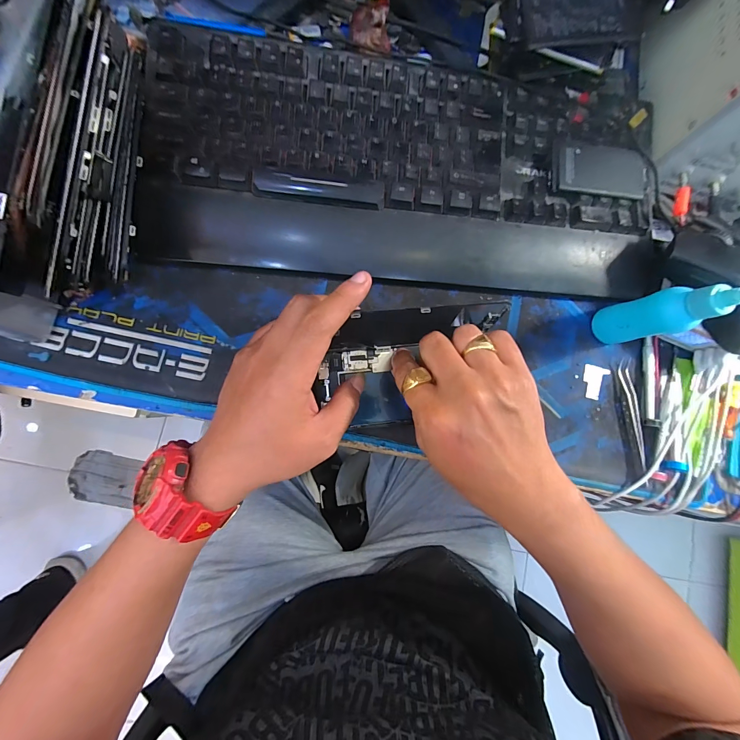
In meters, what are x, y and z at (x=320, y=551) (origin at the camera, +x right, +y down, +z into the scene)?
(-0.075, 0.275, 0.505)

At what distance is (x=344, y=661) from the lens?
29.6 cm

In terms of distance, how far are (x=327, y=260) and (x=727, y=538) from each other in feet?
5.387

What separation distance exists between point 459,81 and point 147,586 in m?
0.457

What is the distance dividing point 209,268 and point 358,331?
134 mm

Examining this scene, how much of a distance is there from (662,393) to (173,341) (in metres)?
0.440

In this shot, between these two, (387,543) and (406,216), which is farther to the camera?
(387,543)

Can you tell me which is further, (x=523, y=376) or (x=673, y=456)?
(x=673, y=456)

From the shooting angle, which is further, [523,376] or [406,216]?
[406,216]

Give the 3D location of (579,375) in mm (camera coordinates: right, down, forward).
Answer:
(197, 5, 313)

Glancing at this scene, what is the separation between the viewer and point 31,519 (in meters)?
1.131

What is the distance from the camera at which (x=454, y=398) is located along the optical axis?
0.682ft

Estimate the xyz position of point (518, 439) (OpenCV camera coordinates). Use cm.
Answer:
(9.5, 4.4, 21.2)

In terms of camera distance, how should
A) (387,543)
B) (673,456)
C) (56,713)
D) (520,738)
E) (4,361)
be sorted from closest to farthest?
(56,713) < (520,738) < (4,361) < (673,456) < (387,543)

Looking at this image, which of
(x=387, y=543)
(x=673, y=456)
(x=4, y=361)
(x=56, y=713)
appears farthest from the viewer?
(x=387, y=543)

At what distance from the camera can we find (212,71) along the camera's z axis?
258 millimetres

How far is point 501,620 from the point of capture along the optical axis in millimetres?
355

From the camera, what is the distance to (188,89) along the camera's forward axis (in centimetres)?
25.8

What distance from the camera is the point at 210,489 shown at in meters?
0.216

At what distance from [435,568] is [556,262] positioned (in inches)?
14.66

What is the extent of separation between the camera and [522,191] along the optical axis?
293 millimetres

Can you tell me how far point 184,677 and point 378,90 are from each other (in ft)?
2.107

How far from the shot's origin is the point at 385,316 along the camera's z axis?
283 millimetres
